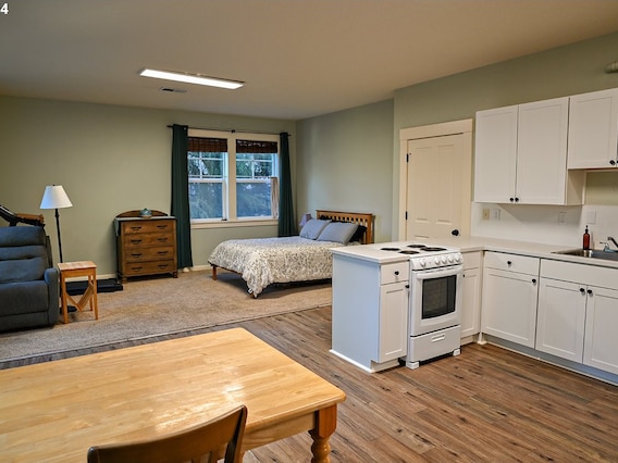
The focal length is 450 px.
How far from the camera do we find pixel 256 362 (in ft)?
5.19

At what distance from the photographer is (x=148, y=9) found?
2.97 meters

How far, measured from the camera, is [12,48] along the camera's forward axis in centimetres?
380

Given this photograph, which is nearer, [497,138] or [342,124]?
[497,138]

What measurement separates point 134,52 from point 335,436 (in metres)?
3.53

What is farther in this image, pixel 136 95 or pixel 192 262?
pixel 192 262

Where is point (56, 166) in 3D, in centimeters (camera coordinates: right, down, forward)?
(-360, -92, 633)

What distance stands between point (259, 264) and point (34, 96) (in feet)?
12.5

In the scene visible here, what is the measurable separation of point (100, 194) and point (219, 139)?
82.7 inches

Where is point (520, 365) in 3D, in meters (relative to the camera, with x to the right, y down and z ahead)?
(1.65, 1.05, 3.49)

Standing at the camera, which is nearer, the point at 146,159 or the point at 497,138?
the point at 497,138

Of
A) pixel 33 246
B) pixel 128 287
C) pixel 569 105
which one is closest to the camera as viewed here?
pixel 569 105

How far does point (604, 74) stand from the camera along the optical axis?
3.55m

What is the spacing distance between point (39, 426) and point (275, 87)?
4.84m

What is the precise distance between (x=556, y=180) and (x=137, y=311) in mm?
4386

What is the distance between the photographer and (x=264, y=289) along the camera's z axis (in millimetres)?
6105

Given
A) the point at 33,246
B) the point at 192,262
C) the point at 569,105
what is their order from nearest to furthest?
the point at 569,105
the point at 33,246
the point at 192,262

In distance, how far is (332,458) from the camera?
2.33 meters

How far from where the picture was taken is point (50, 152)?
247 inches

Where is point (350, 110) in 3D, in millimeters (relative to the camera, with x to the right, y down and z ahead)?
(648, -1881, 6943)

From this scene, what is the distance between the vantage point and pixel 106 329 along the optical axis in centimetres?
439

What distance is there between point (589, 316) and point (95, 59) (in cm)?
464

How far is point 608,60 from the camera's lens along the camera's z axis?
3526mm
